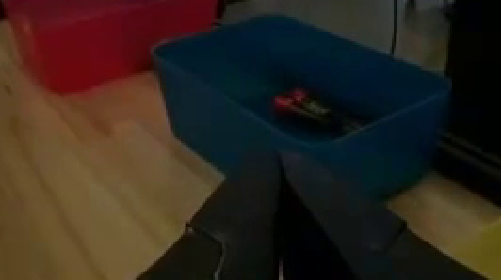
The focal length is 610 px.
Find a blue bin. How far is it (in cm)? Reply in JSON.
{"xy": [225, 68], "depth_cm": 49.2}
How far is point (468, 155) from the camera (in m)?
0.403
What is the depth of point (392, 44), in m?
2.648
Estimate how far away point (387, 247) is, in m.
0.069
